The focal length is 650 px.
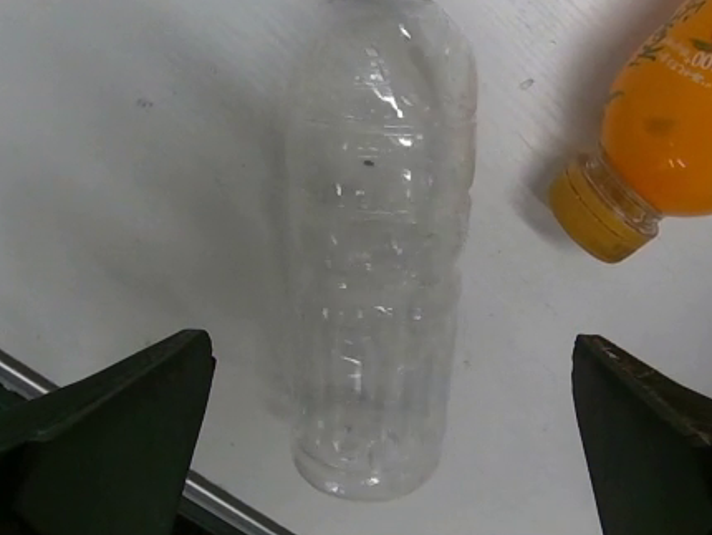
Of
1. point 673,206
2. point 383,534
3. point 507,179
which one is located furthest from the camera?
point 383,534

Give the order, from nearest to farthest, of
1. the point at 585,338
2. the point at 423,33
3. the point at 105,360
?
1. the point at 585,338
2. the point at 423,33
3. the point at 105,360

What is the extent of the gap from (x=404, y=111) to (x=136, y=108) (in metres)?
0.10

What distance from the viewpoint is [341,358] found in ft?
0.96

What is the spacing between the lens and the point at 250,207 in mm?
266

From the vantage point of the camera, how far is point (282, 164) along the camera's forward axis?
258 millimetres

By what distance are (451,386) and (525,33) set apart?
6.11 inches

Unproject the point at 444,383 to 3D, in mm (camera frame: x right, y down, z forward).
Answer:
(41, 53, 297)

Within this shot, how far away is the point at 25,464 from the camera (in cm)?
8.4

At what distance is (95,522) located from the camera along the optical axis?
0.332 ft

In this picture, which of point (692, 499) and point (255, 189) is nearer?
point (692, 499)

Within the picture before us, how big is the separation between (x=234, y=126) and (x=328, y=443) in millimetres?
154

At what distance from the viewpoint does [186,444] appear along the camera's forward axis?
0.454 feet

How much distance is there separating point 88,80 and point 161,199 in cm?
5.0

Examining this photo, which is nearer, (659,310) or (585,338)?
(585,338)

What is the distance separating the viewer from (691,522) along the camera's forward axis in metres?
0.08

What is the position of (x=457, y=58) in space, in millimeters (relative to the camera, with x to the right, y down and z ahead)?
(38, -77, 238)

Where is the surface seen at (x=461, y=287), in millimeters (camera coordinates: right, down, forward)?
(45, 9, 276)

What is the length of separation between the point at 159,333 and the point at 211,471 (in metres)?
0.08

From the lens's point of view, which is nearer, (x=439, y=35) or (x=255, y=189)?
(x=439, y=35)

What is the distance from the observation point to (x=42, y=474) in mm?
88

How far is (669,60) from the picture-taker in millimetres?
190
